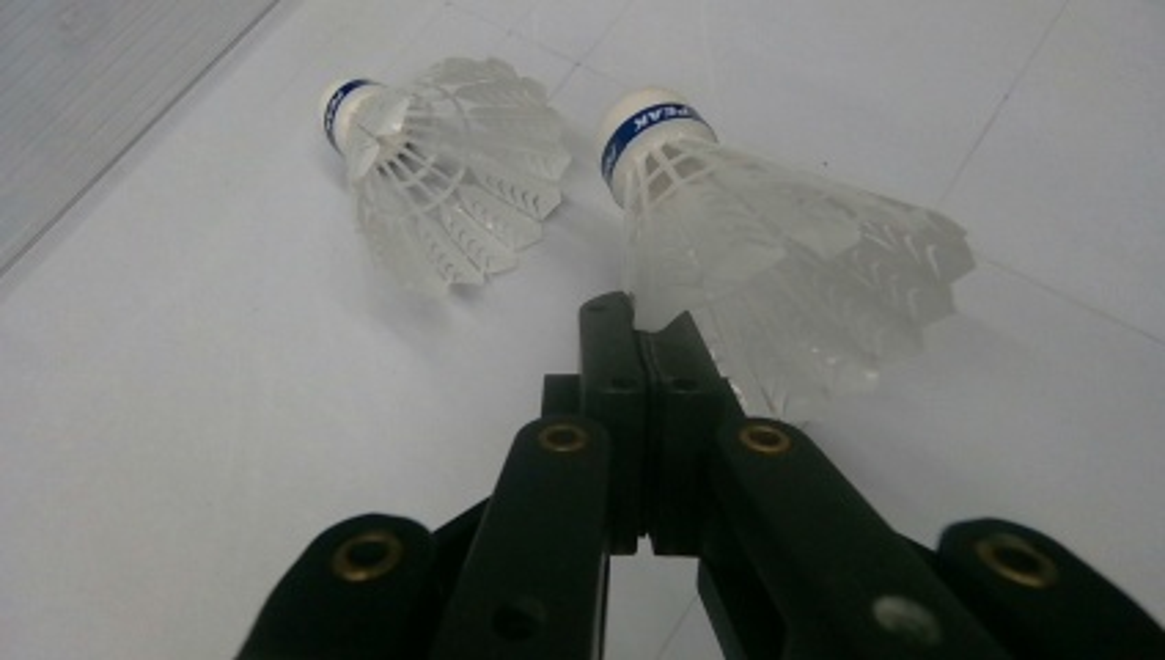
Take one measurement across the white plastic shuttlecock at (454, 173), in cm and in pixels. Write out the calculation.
Actual size ≈ 6.0 cm
Opposite edges: (428, 69), (481, 280)
Apparent size = √((481 − 428)² + (280 − 69)²) = 218 px
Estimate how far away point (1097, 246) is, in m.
0.159
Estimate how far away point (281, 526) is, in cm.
16.4
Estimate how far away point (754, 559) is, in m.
0.061
